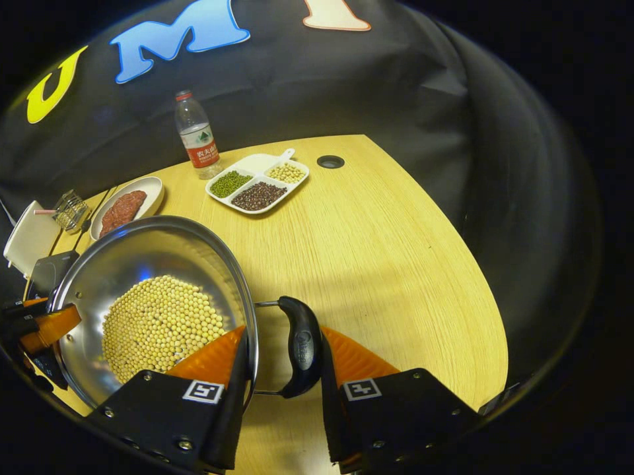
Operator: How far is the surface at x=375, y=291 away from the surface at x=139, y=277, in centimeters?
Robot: 28.2 cm
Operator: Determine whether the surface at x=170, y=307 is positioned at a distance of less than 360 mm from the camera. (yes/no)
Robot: yes
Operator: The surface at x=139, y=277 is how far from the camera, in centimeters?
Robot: 18.5 cm
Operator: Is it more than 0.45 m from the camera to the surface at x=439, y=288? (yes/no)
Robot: no
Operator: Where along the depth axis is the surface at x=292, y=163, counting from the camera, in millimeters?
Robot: 379 mm
